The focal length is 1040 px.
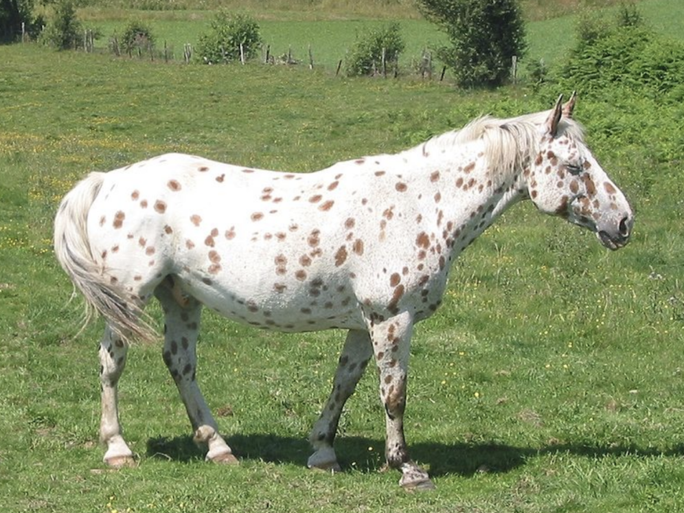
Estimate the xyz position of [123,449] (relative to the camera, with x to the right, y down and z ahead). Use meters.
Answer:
(-1.82, 1.61, 8.71)

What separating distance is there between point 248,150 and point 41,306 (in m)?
17.0

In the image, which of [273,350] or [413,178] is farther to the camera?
[273,350]

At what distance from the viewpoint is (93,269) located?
856 centimetres

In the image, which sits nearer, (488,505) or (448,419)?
(488,505)

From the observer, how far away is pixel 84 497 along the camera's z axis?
7.78 m

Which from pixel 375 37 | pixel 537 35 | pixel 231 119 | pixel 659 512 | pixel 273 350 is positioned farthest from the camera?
pixel 537 35

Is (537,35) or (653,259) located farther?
(537,35)

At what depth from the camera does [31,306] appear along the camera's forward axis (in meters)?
13.8

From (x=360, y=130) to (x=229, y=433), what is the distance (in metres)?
25.0

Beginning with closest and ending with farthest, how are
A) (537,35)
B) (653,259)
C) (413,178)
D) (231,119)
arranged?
1. (413,178)
2. (653,259)
3. (231,119)
4. (537,35)

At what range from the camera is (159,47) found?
64412mm

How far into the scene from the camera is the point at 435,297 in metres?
8.26

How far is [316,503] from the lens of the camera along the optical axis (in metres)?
7.66

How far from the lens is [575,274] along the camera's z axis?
1538 centimetres

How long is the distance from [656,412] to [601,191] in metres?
2.92

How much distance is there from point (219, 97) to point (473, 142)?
35.5m

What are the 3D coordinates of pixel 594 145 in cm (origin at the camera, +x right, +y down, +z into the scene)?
(625, -276, 2584)

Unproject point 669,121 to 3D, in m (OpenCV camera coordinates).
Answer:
(8.39, -3.46, 26.69)

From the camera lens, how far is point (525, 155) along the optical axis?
27.5 feet

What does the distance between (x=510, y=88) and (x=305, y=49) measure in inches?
898

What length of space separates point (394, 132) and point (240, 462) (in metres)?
24.5

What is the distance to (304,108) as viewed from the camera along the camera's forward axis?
39849 millimetres
